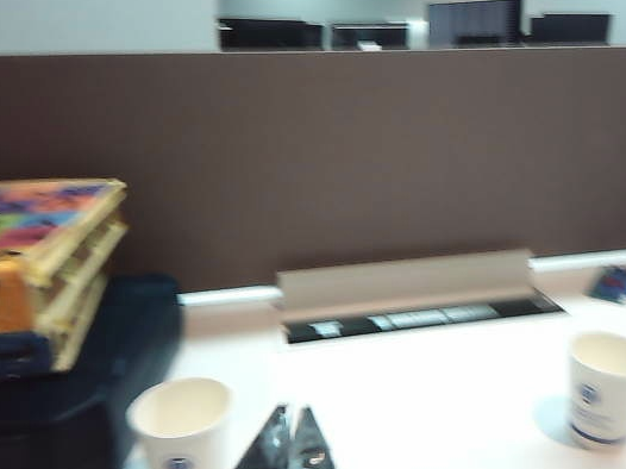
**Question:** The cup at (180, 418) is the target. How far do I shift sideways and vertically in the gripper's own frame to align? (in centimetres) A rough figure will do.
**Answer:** left 12 cm, down 28 cm

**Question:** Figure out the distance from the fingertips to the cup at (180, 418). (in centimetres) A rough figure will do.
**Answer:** 38 cm

